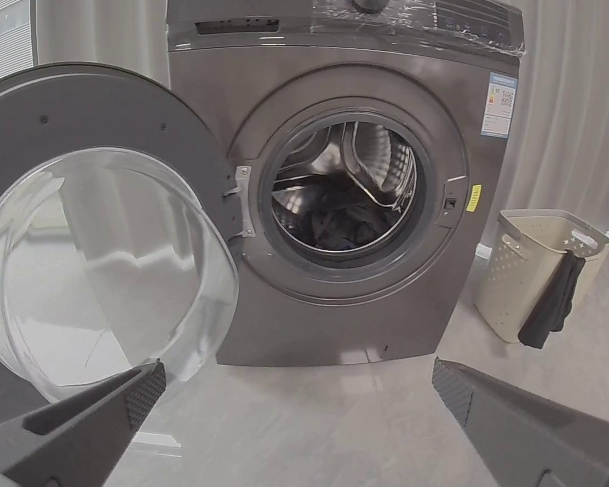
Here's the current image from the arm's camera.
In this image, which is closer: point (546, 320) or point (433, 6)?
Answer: point (433, 6)
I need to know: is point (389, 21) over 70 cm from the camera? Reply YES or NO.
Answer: NO.
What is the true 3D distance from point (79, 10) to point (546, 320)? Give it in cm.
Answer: 166.0
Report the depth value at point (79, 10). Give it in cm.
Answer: 57.4
